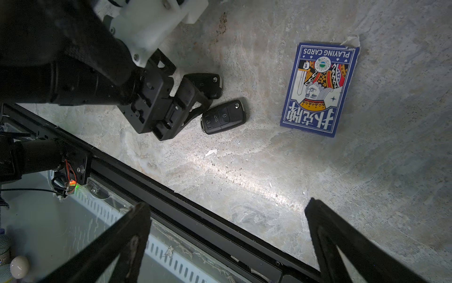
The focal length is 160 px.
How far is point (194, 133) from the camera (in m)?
0.26
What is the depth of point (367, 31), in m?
0.19
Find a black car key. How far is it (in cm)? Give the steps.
Pixel: (226, 116)
Edges: (201, 125), (244, 110)
Size in the image = sqrt((244 - 201)^2 + (125 - 110)^2) = 46 px
Physical size: about 6.7 cm
Depth = focal length * physical size / size in the image = 160 * 6.7 / 46 = 23.3 cm
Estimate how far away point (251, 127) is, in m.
0.23
